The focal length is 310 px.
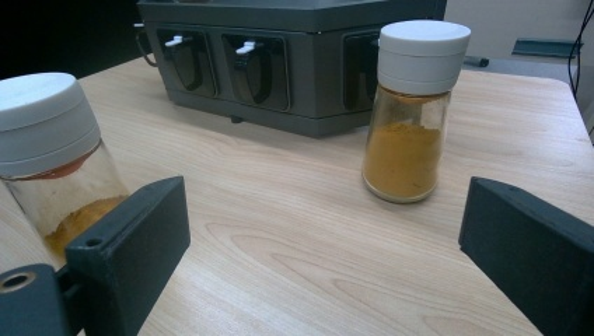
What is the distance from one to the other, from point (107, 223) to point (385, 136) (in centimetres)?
21.3

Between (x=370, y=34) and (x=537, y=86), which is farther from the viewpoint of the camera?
(x=537, y=86)

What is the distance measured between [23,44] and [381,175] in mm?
1362

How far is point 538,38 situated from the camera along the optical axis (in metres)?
1.27

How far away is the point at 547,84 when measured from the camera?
1.536 ft

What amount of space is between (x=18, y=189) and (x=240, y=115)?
276 millimetres

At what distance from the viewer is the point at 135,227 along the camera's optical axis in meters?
0.07

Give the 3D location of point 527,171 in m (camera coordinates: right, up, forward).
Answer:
(0.229, -0.003, 0.300)

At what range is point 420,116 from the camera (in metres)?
0.23

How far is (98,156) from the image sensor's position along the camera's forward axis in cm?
18.3

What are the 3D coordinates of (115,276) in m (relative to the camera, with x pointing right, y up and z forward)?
(-0.036, -0.022, 0.061)

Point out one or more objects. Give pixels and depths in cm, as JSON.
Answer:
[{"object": "yellow-spice jar", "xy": [409, 111], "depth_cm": 22.5}, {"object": "orange-spice jar", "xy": [49, 153], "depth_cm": 16.0}]

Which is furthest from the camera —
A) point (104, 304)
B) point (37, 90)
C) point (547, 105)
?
point (547, 105)

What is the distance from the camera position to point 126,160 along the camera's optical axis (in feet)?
1.21

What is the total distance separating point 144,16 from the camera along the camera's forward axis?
1.320 ft

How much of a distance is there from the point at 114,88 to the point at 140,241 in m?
0.63

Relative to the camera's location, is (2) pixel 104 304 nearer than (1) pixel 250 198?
Yes

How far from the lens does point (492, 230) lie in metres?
0.08
